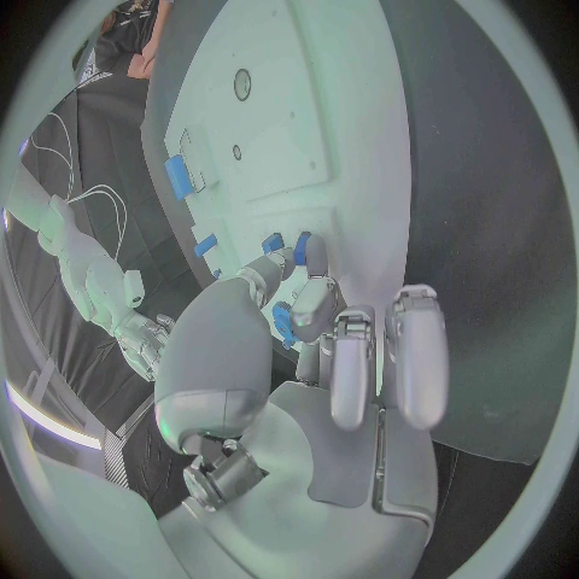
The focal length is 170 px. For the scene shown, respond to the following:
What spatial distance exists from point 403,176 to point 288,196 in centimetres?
8.8

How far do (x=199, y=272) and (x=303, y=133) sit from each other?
1.858ft

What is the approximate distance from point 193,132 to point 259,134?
4.28 inches

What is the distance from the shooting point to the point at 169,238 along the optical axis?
849 millimetres

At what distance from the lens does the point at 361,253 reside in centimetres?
11.3

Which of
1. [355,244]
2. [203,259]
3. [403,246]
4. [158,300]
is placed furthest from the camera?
[158,300]

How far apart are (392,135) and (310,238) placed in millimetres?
78

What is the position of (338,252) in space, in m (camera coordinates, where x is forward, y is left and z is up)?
(0.122, -0.036, 0.024)

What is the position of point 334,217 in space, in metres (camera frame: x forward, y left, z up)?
(0.109, -0.030, 0.043)

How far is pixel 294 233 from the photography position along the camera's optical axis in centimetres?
13.7

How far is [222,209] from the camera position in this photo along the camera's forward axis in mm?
206

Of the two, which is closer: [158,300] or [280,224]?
[280,224]

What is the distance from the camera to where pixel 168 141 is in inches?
8.19

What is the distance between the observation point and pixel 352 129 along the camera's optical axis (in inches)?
2.86

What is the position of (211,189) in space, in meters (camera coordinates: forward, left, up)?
(0.200, 0.116, 0.118)

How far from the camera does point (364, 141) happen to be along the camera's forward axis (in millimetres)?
73

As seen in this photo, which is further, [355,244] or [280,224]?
[280,224]

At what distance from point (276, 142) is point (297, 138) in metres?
0.02

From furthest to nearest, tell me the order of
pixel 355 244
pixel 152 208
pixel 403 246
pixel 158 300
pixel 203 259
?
pixel 158 300 > pixel 152 208 > pixel 203 259 > pixel 355 244 > pixel 403 246

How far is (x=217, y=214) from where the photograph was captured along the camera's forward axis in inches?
8.75

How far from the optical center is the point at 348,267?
4.99 inches

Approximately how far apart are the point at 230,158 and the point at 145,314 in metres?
1.11

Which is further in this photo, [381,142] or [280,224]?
[280,224]
